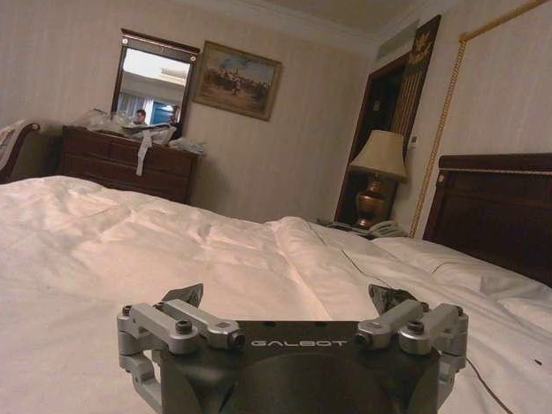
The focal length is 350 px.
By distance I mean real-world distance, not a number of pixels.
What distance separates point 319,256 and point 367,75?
3.383m

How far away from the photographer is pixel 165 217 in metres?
1.325

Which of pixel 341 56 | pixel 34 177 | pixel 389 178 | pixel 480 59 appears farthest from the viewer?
pixel 341 56

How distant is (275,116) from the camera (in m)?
3.753

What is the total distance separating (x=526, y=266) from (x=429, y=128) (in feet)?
4.233

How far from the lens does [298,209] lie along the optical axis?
3.936m

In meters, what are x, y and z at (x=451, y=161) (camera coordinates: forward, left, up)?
(2.039, -1.030, 0.267)

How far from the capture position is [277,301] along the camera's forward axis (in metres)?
0.725

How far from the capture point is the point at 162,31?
3450 mm

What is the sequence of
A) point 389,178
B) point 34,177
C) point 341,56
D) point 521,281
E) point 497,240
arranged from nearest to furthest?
1. point 521,281
2. point 497,240
3. point 389,178
4. point 34,177
5. point 341,56

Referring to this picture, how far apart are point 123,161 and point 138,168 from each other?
0.159 metres

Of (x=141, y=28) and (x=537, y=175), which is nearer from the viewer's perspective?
(x=537, y=175)

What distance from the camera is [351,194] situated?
149.34 inches

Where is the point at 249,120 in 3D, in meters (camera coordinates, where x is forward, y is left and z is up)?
(3.712, 0.289, 0.923)

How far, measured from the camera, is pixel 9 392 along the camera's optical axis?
0.349 meters

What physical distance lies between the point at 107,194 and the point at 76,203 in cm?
33.3

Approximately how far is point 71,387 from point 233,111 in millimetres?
3520

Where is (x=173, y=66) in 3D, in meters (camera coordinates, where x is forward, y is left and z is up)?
(3.462, 1.027, 1.410)

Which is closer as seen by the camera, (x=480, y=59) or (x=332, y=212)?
(x=480, y=59)

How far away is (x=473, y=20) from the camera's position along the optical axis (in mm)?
2239

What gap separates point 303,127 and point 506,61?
2.154m

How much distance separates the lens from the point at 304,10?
3.543 meters

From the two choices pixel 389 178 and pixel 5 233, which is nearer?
pixel 5 233
